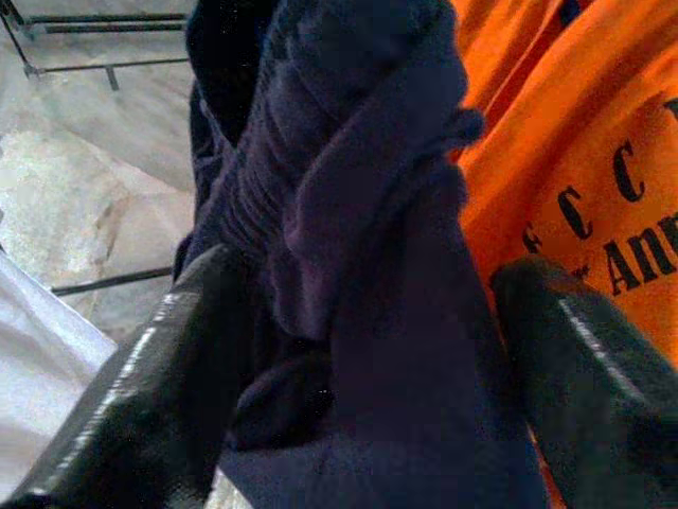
Guess how far the surface at column 386, row 457 is from the lens.
A. 9.1 cm
B. 4.9 cm
C. 16.8 cm
D. 2.7 cm
Answer: A
What depth does the camera see the navy garment at column 360, row 191 at?
A. 14.6 cm
B. 8.2 cm
Answer: B
How far does the surface at column 329, row 470 sit from the navy garment at column 360, row 191?
A. 7.0 cm
B. 10.3 cm
Answer: A
Straight-line distance, the surface at column 283, row 387 to the surface at column 166, row 111?
A. 69.7 cm
B. 279.5 cm
C. 175.9 cm
D. 110.7 cm
Answer: D
how far between the surface at column 279, row 34 and the surface at column 386, row 457
A. 8.8 cm
B. 14.8 cm
C. 25.2 cm
Answer: A
